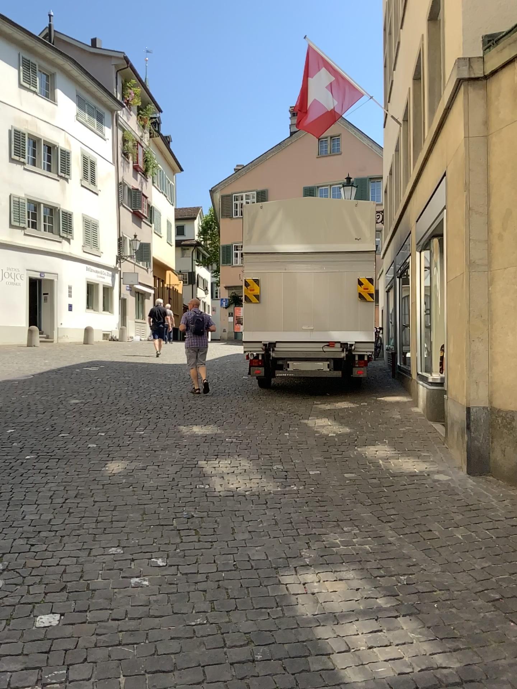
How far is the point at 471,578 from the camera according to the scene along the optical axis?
3.23 meters

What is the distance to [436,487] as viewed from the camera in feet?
15.4

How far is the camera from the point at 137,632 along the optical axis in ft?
8.77

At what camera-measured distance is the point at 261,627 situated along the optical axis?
273 cm

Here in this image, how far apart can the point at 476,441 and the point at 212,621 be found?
303 cm

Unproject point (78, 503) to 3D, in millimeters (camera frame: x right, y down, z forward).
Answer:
(-1373, 1217, 4340)

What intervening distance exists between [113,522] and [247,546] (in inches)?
39.6

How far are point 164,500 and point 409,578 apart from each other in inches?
78.2

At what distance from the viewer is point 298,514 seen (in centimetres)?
419

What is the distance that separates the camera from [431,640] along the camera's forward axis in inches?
104

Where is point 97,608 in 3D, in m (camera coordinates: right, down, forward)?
(-0.81, 1.33, 2.87)

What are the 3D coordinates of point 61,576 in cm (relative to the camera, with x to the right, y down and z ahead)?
(-110, 130, 319)

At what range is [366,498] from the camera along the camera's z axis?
4.51m

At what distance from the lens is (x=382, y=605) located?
2951 mm

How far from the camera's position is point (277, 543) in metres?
3.68
